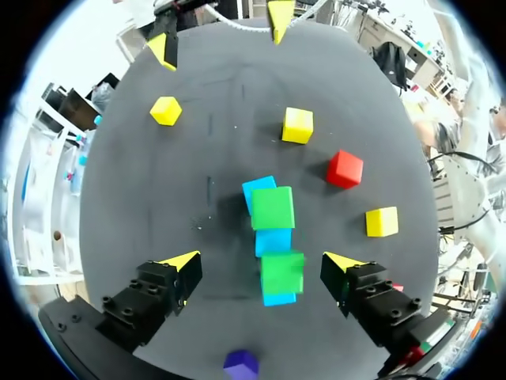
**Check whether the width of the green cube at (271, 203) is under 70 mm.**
yes

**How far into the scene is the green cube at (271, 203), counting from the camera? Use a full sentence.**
In camera coordinates, the green cube at (271, 203) has a depth of 118 mm.

